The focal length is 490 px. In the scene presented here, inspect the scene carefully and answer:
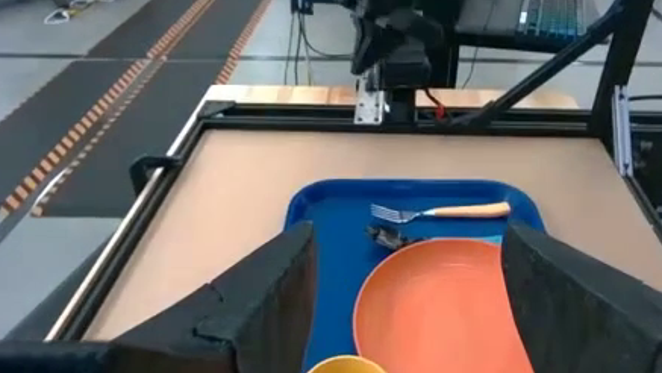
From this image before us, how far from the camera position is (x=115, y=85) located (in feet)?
10.150

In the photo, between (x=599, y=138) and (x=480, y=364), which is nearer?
(x=480, y=364)

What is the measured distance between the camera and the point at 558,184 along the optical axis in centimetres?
78.8

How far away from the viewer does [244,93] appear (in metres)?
1.071

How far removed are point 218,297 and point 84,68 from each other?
371.1 centimetres

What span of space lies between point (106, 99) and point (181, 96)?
44.7cm

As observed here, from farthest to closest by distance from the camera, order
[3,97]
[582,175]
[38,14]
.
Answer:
[38,14], [3,97], [582,175]

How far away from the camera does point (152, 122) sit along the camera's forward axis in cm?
273.8

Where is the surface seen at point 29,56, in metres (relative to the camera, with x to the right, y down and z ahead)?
(-2.101, -0.910, 3.517)

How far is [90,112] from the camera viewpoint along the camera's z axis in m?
2.855

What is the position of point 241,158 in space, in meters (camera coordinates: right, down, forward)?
(-0.158, -0.051, 0.893)

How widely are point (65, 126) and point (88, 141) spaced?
25.1 cm

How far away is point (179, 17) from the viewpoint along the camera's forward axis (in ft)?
12.970

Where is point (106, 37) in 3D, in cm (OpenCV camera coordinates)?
(-167.2, -112.1, 372.6)

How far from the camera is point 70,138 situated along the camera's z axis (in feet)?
8.684

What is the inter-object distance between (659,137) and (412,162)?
19.38 inches

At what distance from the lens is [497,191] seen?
30.20 inches

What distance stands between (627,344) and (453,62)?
4.195 ft

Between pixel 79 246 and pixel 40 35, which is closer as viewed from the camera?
pixel 79 246

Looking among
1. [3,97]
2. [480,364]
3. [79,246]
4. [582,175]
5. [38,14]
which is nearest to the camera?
[480,364]

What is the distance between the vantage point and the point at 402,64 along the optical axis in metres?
0.802

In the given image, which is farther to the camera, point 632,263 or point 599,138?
point 599,138

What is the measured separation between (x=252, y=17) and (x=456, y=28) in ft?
9.727
